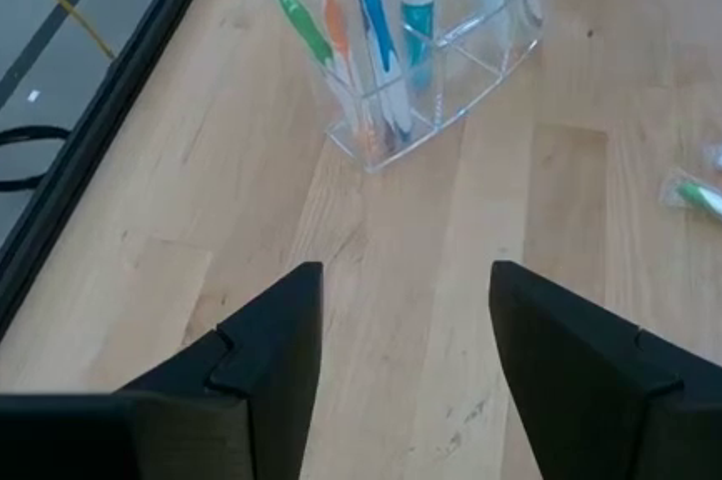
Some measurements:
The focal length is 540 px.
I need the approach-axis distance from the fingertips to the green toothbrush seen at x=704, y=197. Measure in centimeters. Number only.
20.3

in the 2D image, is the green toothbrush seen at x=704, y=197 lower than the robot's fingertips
no

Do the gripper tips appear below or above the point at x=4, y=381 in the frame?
above

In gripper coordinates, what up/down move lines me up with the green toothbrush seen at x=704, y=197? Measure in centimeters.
6.1 down

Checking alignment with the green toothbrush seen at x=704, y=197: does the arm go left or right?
right

